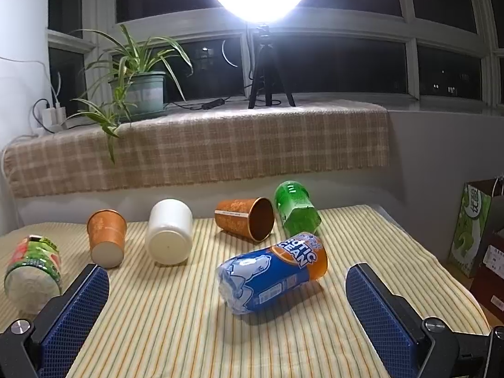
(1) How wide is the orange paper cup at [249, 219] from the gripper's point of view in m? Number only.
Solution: 0.059
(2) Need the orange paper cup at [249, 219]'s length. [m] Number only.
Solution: 0.099
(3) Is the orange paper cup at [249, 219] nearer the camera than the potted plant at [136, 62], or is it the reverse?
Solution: orange paper cup
